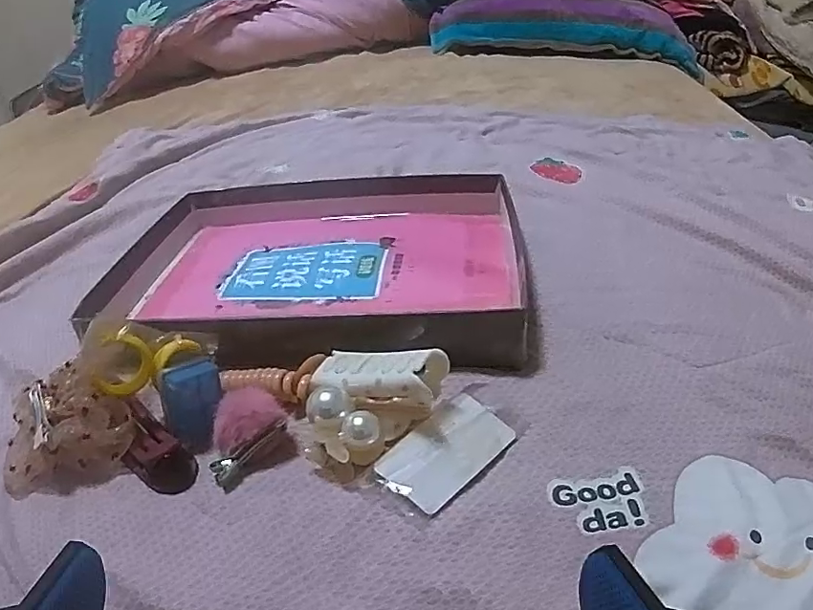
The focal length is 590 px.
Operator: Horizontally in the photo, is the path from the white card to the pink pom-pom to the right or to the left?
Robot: left
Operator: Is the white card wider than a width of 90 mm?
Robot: no
